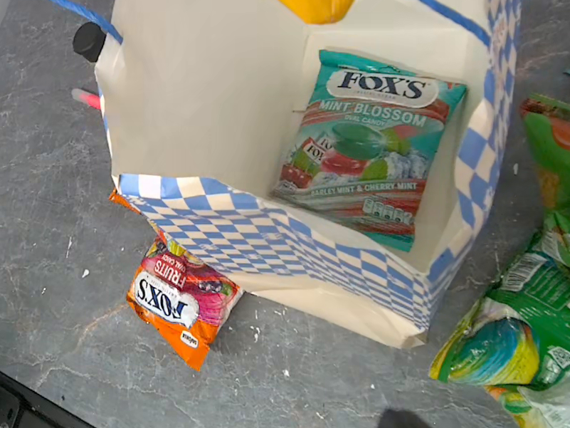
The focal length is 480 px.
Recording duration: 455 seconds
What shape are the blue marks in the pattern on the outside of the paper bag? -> They are checks, roughly square or diamond shaped.
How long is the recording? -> The recording is 455 seconds long.
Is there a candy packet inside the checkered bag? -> Yes, there is a candy packet inside the bag.
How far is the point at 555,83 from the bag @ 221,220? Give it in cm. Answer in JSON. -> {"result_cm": 34.9}
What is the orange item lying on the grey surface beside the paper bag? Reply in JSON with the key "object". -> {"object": "packet of Fox's fruit candy"}
